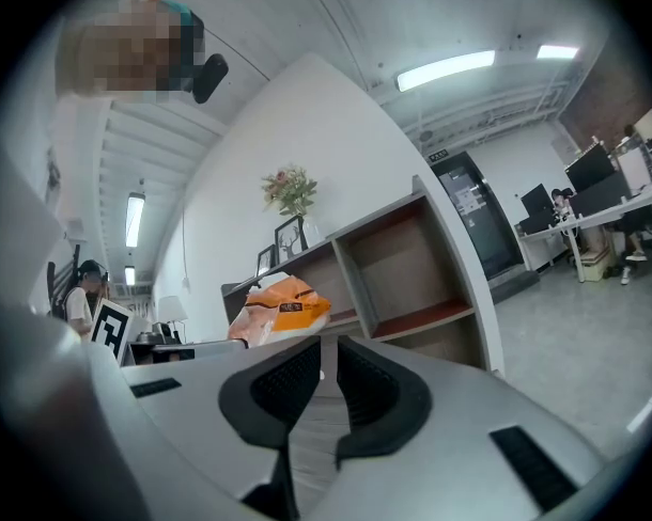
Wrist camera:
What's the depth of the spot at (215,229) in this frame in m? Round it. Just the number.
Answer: 1.05
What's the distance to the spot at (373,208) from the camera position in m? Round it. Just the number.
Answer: 0.50
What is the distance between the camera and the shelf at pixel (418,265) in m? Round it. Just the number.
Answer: 0.43
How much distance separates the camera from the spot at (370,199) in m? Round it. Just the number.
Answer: 0.51
